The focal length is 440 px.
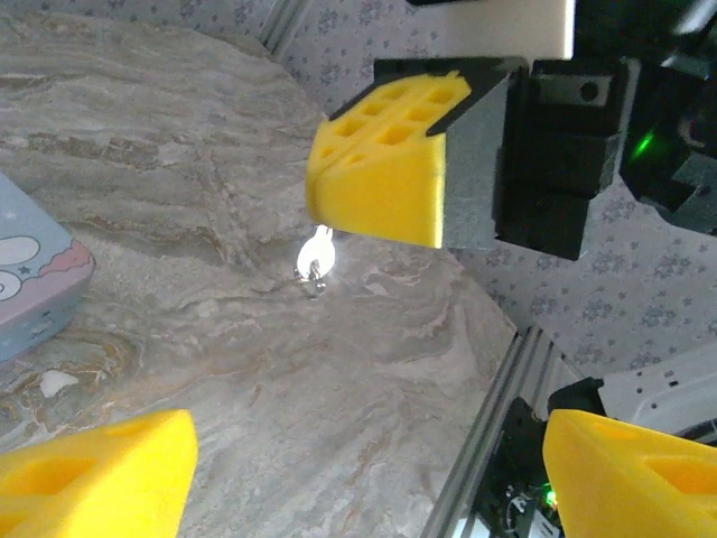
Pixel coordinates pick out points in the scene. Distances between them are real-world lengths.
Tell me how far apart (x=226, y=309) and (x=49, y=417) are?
0.539 ft

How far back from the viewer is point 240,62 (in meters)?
0.71

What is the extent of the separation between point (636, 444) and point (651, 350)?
0.77 meters

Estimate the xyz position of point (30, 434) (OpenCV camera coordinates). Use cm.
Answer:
(-21.3, 10.5, 27.7)

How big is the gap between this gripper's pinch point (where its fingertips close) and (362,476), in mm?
345

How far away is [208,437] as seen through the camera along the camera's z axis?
0.34 meters

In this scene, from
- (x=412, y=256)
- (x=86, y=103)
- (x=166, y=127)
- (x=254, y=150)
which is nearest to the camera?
(x=86, y=103)

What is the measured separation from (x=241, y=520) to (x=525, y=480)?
0.34 meters

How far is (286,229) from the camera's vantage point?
0.54 metres

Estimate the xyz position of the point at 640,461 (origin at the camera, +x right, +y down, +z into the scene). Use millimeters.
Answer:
(43, 30, 68)

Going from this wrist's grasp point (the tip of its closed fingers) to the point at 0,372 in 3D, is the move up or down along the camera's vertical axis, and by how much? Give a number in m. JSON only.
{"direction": "down", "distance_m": 0.033}

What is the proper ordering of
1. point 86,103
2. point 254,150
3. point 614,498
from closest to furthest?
point 614,498
point 86,103
point 254,150

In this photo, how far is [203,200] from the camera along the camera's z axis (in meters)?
0.49

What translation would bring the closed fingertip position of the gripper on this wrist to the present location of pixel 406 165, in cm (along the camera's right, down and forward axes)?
(1.0, -6.4, 2.9)

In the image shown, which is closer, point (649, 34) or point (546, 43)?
point (546, 43)

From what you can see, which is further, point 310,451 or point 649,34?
point 310,451

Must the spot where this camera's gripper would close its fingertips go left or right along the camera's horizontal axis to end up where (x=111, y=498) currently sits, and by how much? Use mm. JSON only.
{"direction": "left", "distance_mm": 39}

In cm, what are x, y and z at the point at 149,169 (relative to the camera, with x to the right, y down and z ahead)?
(-22.8, -10.6, 46.4)

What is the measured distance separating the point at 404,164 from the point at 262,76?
0.70 meters

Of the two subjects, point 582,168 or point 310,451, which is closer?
point 582,168

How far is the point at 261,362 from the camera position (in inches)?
16.13

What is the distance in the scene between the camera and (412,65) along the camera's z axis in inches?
6.78

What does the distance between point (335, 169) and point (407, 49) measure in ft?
2.34

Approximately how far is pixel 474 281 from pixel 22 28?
0.68m

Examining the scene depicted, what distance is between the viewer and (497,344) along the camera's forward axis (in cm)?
67.3

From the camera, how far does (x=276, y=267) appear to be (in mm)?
492

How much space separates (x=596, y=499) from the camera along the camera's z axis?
7.4 centimetres
